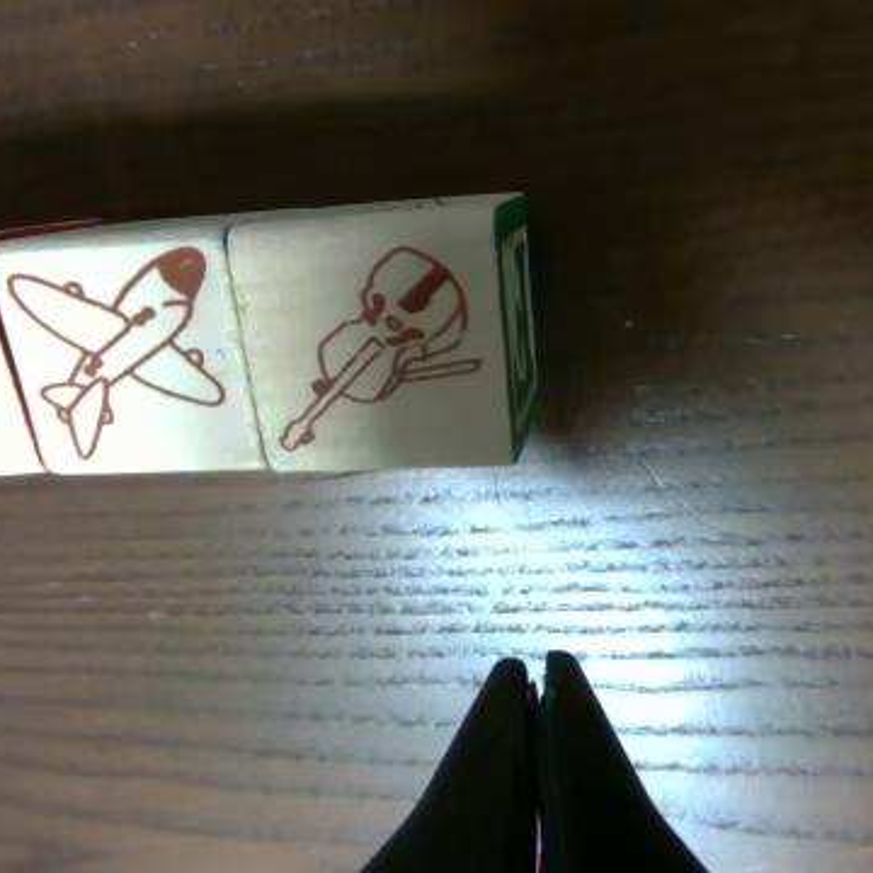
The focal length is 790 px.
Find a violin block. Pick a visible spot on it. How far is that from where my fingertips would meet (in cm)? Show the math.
Where the fingertips would meet: at (519, 722), depth ≈ 9.5 cm
Violin block: at (386, 314), depth ≈ 8.6 cm
Forward = object depth - fingertip depth = 8.6 - 9.5 = -0.9 cm
Right of the fingertips ≈ -1.5 cm
Down from the fingertips ≈ -4.8 cm
Distance = √(forward² + right² + down²) = √((-0.9)² + (-1.5)² + (-4.8)²) = 5.1 cm
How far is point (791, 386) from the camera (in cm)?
11.4
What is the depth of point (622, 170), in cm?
10.8
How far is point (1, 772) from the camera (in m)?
0.159
